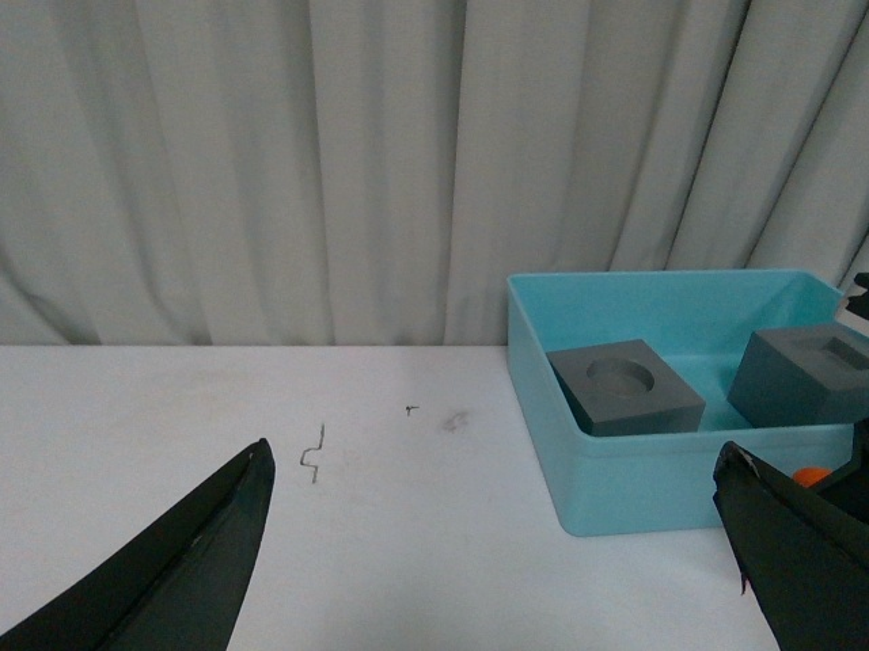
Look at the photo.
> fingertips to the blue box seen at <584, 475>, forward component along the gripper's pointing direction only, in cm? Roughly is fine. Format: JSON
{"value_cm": 18}
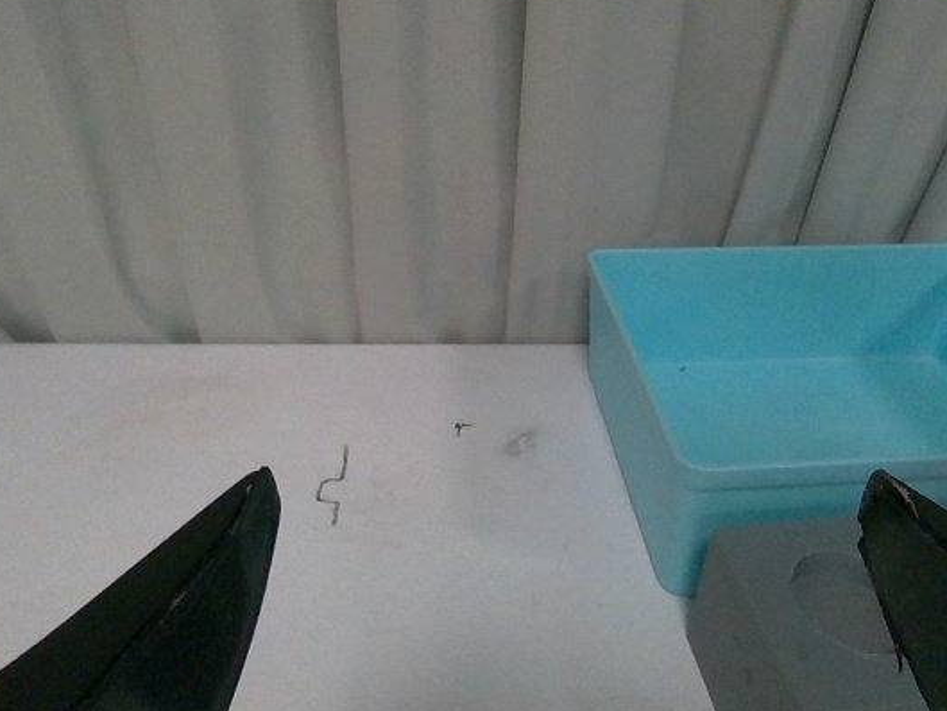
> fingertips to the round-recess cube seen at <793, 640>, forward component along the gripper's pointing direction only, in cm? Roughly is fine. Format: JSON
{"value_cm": 10}
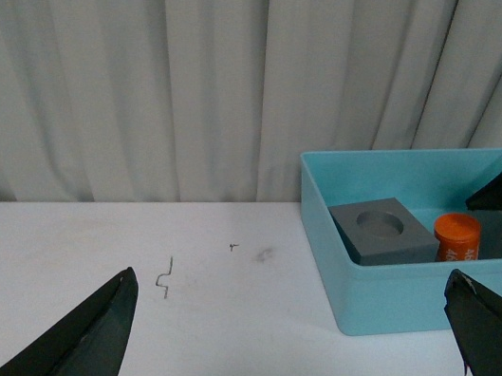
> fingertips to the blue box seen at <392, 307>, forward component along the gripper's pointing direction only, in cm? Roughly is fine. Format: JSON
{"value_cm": 18}
